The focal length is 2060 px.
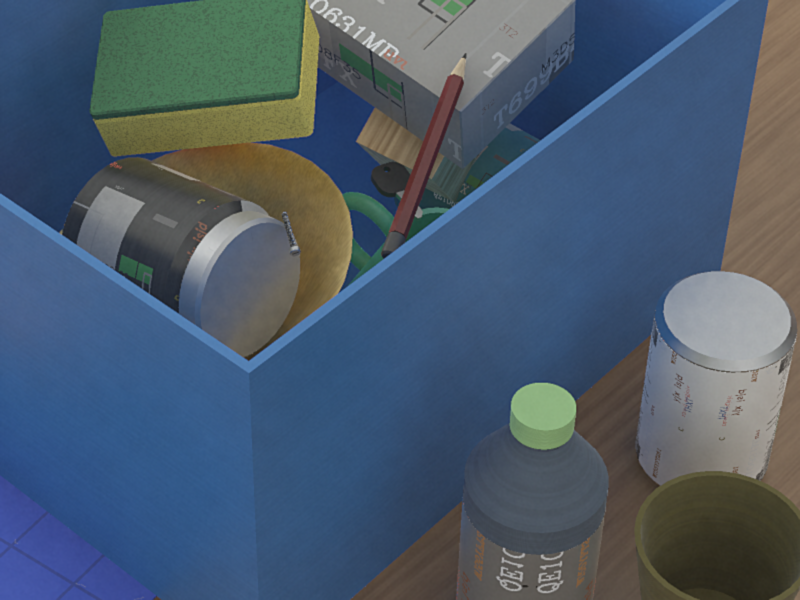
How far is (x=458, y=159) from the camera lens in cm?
113.4

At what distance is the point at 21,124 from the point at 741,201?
45.6cm

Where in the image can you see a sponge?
[205, 75]

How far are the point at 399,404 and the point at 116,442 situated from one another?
5.48 inches

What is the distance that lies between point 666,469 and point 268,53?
1.013 feet

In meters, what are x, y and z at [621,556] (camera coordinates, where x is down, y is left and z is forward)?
(0.136, -0.118, 1.096)

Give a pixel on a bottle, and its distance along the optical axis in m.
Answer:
[532, 505], 0.959 m

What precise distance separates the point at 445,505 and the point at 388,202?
253 millimetres

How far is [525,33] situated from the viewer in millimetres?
1113

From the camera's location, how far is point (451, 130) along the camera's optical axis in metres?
1.114

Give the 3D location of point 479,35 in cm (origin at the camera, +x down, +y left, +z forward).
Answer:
(-14.3, -4.3, 111.4)

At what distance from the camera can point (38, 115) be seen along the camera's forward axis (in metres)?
1.157

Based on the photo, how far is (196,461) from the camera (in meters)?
0.958

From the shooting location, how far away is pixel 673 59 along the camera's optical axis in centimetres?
105.6

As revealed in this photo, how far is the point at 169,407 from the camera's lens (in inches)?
37.31

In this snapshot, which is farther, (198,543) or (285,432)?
(198,543)

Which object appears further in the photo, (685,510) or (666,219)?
(666,219)

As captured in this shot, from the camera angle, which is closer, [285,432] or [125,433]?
[285,432]

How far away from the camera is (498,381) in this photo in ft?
3.548
